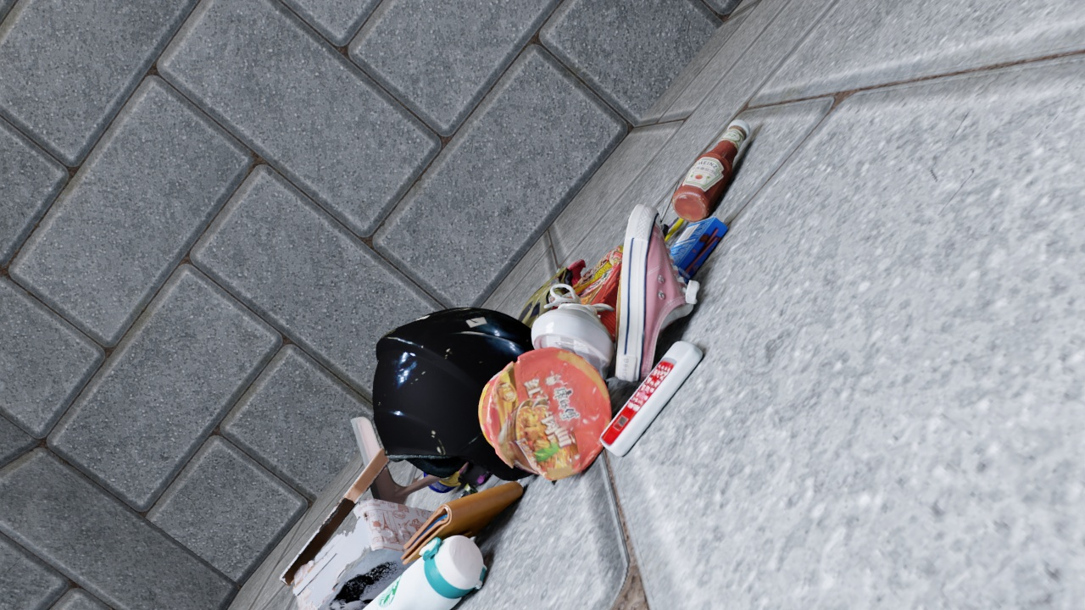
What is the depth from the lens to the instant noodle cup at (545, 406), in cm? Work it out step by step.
Opposite edges: (477, 414), (611, 414)
Real size parallel to the image plane: about 14.8 cm
Size in pixels = 611 - 477 = 134 px
Focal length: about 780 px
Depth = focal length * real size / size in pixels = 780 * 14.8 / 134 = 86.1 cm
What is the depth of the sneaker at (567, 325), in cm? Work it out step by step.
Opposite edges: (533, 321), (612, 357)
Real size parallel to the image plane: about 10.2 cm
Size in pixels = sqrt((612 - 533)^2 + (357 - 321)^2) = 87 px
Depth = focal length * real size / size in pixels = 780 * 10.2 / 87 = 91.4 cm
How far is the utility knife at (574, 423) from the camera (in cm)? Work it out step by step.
Opposite edges: (567, 366), (566, 477)
Real size parallel to the image plane: about 13.2 cm
Size in pixels = sqrt((567 - 566)^2 + (477 - 366)^2) = 111 px
Depth = focal length * real size / size in pixels = 780 * 13.2 / 111 = 92.8 cm
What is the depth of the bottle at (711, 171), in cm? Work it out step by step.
Opposite edges: (744, 121), (682, 219)
Real size parallel to the image plane: about 17.3 cm
Size in pixels = sqrt((744 - 682)^2 + (219 - 121)^2) = 116 px
Depth = focal length * real size / size in pixels = 780 * 17.3 / 116 = 116.3 cm
